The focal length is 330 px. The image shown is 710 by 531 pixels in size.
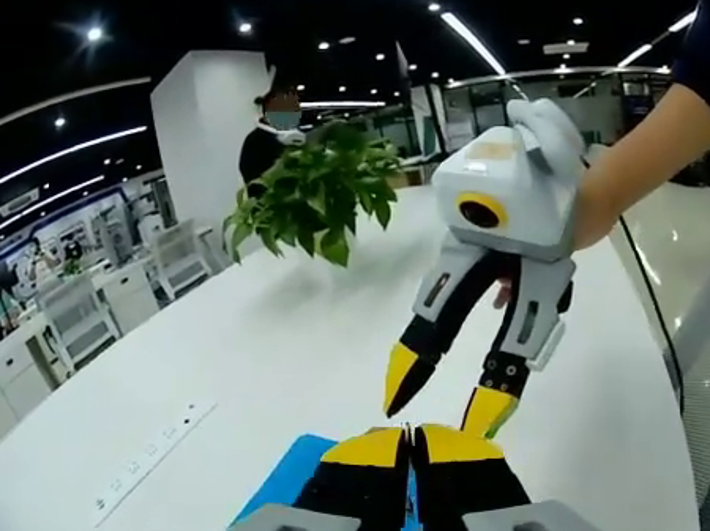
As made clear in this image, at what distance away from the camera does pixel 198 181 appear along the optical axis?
3.035 m

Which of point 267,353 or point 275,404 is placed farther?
point 267,353

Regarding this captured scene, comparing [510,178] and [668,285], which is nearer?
[510,178]

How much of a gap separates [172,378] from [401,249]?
0.618 meters

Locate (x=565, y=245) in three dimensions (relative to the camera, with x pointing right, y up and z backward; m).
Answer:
(0.118, 0.013, -0.161)

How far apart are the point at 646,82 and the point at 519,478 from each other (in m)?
6.644

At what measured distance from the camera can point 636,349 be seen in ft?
0.930

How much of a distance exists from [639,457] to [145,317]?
278.4 cm

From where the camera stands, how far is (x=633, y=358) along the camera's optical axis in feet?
0.899

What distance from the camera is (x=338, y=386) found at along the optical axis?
41.0 cm

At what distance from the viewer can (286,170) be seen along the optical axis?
678mm

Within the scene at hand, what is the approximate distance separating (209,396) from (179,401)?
64 mm

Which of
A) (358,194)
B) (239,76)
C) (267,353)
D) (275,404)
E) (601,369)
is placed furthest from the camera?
(239,76)

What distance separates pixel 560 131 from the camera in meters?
0.130

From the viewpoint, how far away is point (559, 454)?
0.217 metres

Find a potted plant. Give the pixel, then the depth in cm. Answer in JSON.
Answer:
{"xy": [316, 188], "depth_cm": 59.2}

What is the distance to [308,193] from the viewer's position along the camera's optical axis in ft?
1.938

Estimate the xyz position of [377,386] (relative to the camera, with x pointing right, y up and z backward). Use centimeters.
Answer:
(2.5, -14.9, -39.0)
